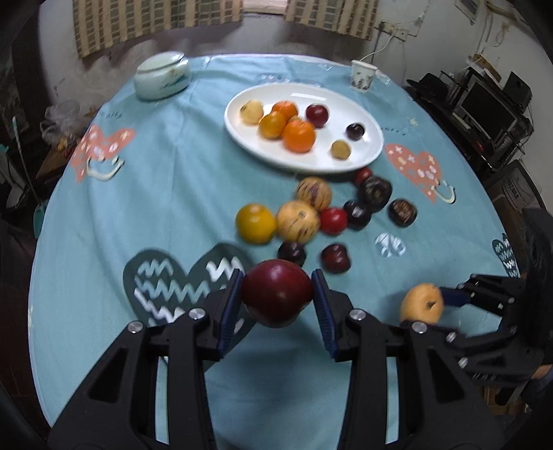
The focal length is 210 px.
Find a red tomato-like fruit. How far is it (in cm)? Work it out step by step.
Location: (333, 220)
Edge pixels: (333, 207), (333, 235)
Apparent span = 235 − 207 = 28 px
Physical span ≈ 3.0 cm
Distance from the camera = focal length × physical span / apparent span = 210 × 3.0 / 28 = 22.5 cm
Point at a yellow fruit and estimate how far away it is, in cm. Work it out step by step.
Location: (255, 223)
Edge pixels: (235, 224), (277, 224)
Apparent span = 277 − 235 = 42 px
Physical span ≈ 3.9 cm
Distance from the camera = focal length × physical span / apparent span = 210 × 3.9 / 42 = 19.5 cm
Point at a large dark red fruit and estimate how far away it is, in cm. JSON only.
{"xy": [276, 294], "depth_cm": 10.0}
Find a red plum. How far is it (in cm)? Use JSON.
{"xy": [317, 115], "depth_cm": 30.4}
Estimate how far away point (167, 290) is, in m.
0.18
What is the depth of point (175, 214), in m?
0.22
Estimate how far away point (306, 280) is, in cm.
11.1
